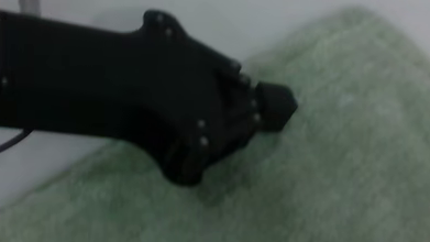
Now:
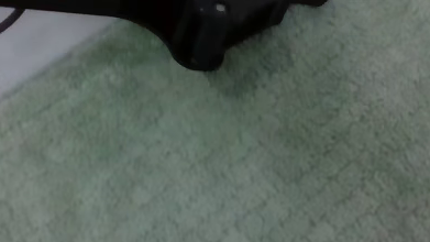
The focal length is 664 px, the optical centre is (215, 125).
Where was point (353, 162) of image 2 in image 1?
out of view
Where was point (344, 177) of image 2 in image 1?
out of view
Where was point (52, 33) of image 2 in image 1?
[52, 151]
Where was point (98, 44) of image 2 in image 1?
[92, 165]
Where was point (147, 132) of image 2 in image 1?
out of view
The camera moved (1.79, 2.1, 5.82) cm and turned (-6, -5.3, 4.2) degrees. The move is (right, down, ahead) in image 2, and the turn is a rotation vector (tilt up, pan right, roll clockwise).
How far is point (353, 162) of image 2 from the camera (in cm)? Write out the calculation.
Same point in image 1: out of view, so can't triangulate
Depth by eye ≈ 22.9 cm
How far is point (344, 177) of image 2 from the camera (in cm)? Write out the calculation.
Same point in image 1: out of view, so can't triangulate
Depth by eye ≈ 22.8 cm
